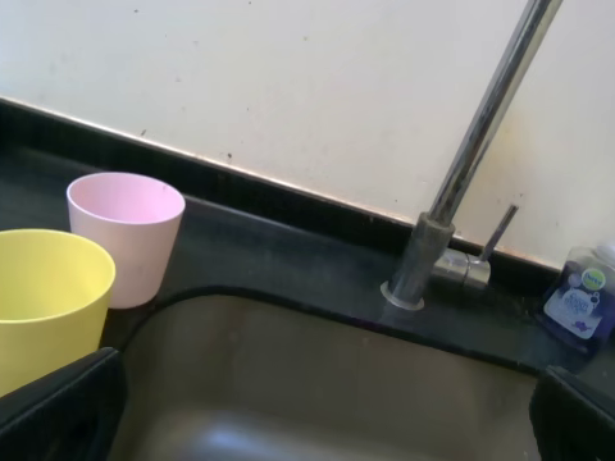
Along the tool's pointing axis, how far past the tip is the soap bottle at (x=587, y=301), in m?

0.279 meters

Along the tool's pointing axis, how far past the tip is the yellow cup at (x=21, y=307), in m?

0.115 meters

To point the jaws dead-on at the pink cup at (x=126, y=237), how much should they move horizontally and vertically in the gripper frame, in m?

0.135 meters left, 0.054 meters down

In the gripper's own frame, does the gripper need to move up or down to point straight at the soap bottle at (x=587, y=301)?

Down

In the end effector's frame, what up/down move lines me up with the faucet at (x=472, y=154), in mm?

32 millimeters down

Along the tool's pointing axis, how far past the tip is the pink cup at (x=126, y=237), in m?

0.167 meters

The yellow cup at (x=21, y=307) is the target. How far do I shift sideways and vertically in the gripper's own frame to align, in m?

0.176 meters left, 0.072 meters down

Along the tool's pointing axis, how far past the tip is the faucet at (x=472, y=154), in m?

0.276 meters

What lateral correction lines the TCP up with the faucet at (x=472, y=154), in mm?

115 millimeters right

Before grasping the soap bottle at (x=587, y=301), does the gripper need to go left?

Nope

